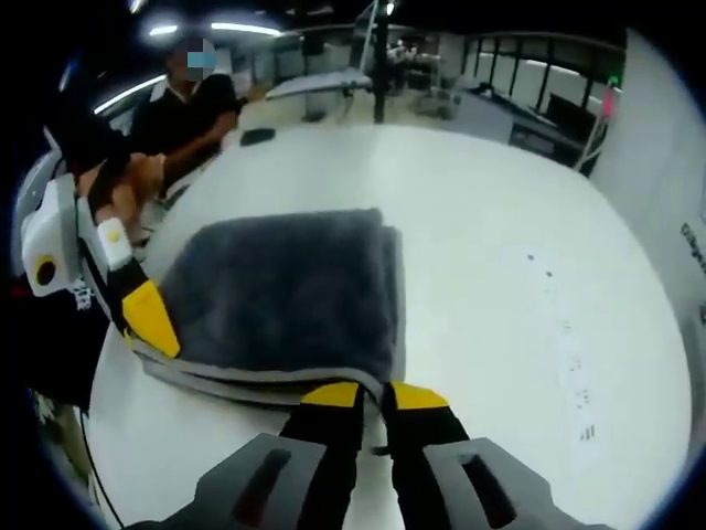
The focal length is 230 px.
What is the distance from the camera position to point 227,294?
0.180 m

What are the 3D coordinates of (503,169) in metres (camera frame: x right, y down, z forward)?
(0.299, -0.233, 0.416)

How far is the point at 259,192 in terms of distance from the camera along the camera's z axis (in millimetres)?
324

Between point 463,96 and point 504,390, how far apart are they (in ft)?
9.299

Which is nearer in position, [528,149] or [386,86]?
[386,86]

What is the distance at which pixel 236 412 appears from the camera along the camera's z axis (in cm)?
14.2

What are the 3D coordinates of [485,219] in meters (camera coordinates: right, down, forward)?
(0.167, -0.079, 0.295)

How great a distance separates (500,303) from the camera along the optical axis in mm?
211

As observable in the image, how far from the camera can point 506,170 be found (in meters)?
0.416

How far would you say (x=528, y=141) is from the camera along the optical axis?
145.3 centimetres

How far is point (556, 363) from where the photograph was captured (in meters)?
0.166

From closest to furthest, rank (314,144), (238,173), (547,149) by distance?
(238,173) → (314,144) → (547,149)

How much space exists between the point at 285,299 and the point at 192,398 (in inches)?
5.14

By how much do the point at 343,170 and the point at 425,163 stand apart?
15.3 cm

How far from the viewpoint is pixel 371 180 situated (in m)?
0.341

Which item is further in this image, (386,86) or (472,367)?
(386,86)

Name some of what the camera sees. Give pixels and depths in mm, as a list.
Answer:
- white table (496, 221): 293 mm
- towel (292, 287): 184 mm

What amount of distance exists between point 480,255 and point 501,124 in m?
2.079
